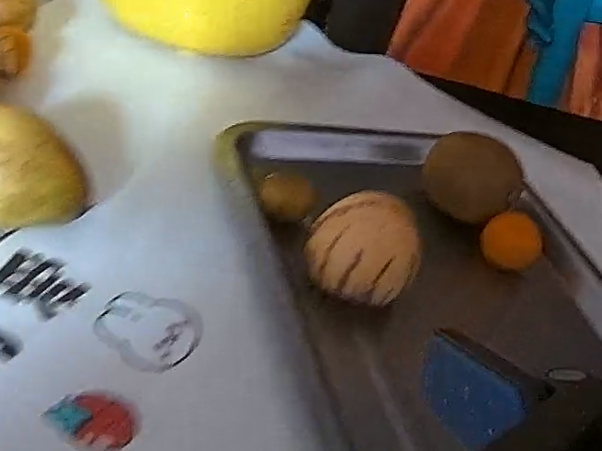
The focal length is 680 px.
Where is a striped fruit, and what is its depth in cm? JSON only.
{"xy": [361, 252], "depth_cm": 28.8}
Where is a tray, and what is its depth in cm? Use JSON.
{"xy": [555, 313], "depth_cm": 32.2}
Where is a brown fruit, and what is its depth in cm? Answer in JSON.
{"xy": [469, 176], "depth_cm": 36.5}
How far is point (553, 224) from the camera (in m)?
0.370
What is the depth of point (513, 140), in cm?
54.0
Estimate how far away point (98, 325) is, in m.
0.262
